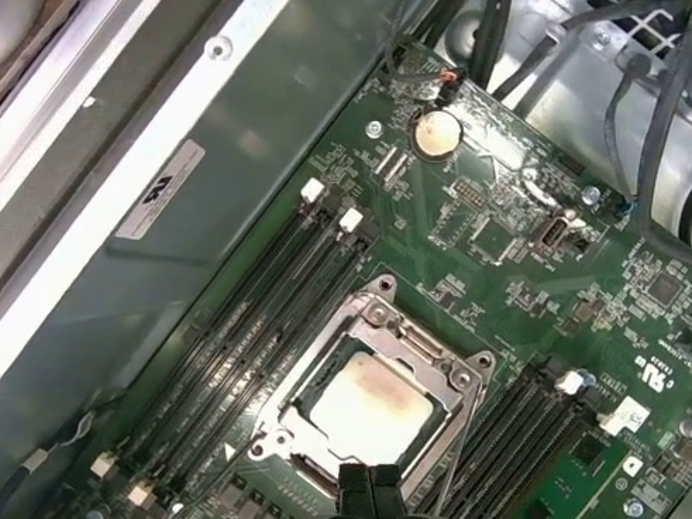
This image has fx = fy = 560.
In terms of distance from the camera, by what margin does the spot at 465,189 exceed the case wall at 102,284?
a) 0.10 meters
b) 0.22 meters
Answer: a
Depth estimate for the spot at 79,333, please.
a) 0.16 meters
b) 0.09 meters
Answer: a
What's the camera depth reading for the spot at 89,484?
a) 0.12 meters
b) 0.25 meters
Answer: b
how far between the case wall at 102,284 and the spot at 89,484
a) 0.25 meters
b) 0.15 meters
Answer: b
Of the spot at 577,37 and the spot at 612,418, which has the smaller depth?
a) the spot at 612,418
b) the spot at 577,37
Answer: a
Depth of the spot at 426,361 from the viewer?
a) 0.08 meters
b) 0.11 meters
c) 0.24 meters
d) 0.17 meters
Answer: c
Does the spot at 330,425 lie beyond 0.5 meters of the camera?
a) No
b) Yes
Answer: a
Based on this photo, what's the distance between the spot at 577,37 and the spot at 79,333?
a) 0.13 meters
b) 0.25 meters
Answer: b
